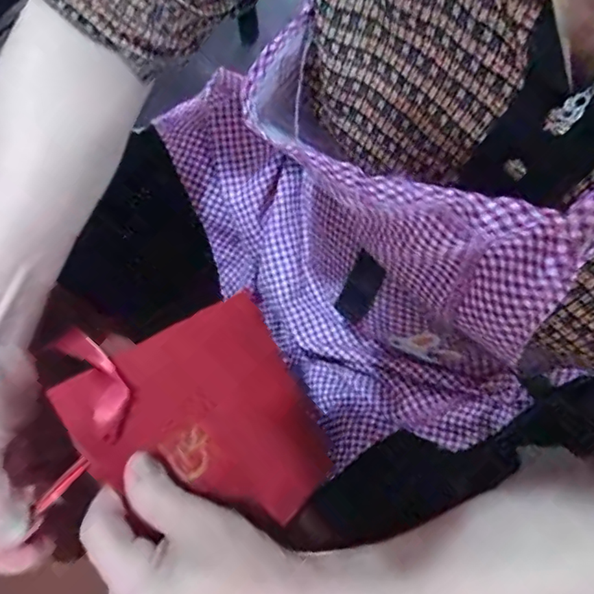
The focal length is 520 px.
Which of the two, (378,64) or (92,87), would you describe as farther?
(92,87)

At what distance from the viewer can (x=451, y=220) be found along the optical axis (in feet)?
0.79

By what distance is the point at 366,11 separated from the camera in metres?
0.23

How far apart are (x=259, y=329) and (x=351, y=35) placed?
0.651ft

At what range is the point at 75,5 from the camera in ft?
0.96

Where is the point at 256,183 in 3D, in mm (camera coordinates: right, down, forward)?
(-35, -99, 450)

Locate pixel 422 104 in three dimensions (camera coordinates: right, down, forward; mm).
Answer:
(59, -90, 241)

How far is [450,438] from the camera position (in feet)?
1.33

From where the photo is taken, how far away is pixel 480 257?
0.26 meters

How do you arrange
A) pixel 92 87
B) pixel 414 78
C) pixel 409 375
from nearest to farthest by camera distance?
pixel 414 78 → pixel 92 87 → pixel 409 375

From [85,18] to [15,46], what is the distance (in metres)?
0.04

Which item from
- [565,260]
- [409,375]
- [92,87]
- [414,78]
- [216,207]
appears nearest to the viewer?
[565,260]

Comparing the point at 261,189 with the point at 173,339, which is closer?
the point at 173,339

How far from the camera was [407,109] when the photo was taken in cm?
24.8

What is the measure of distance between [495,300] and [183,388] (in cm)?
18.9

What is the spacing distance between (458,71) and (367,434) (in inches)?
11.27

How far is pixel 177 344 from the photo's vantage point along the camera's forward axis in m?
0.33

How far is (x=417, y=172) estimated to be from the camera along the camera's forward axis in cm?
26.1

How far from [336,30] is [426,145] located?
6.7cm

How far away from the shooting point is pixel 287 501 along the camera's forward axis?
334mm

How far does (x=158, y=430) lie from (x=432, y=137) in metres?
0.22

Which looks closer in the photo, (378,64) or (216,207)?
(378,64)

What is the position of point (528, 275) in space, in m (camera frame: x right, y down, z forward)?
(0.104, -0.010, 0.231)
